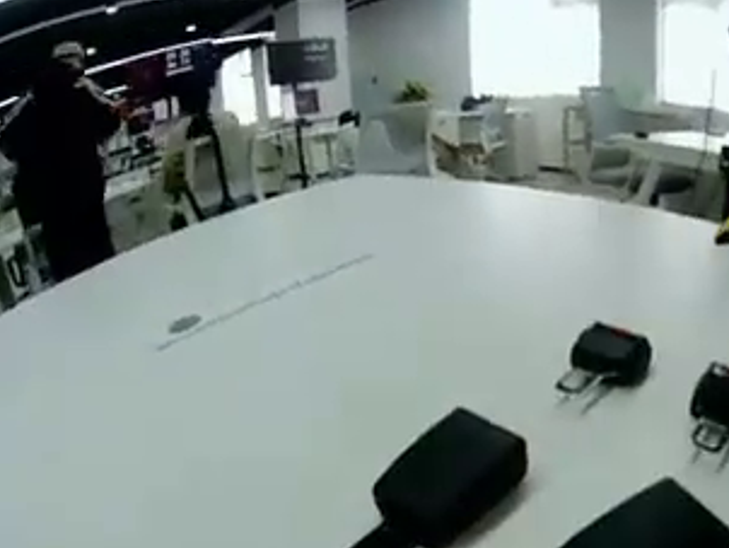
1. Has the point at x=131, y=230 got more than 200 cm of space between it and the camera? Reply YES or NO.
YES
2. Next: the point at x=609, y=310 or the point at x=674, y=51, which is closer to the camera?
point at x=609, y=310
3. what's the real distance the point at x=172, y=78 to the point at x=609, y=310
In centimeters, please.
389.6
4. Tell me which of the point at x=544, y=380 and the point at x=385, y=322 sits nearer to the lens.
point at x=544, y=380
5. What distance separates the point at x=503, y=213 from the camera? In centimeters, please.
84.9
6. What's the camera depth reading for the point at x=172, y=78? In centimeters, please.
356.8
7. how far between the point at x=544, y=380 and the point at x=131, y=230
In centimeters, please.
326.2
